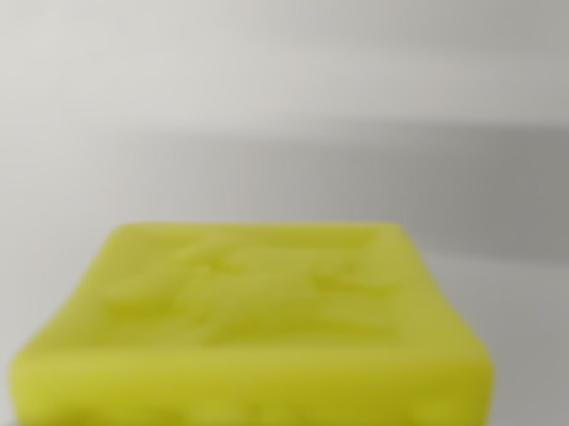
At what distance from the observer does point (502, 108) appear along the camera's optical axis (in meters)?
0.261

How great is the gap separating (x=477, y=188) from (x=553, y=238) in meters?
0.040

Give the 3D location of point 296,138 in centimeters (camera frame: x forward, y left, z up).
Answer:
(26.4, -0.5, 3.2)

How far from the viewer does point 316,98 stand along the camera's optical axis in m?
0.260

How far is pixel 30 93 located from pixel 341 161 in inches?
5.25

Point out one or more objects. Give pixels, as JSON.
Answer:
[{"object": "yellow cube", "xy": [251, 371]}, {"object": "broad grey shadow band", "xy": [446, 185]}]

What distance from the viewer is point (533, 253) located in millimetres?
276

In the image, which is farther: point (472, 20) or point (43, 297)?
point (43, 297)

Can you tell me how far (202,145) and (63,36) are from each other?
71 mm

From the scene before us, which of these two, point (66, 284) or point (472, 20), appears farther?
point (66, 284)

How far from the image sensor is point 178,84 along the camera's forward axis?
258 millimetres

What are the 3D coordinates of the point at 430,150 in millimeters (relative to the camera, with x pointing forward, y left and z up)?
(265, -61, 26)

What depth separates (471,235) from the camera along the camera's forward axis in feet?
0.899

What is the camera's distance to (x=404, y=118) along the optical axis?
0.859ft

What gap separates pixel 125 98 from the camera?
0.259m

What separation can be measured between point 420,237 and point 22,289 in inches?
7.09

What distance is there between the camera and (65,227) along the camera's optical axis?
0.894 feet

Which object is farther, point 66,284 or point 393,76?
point 66,284
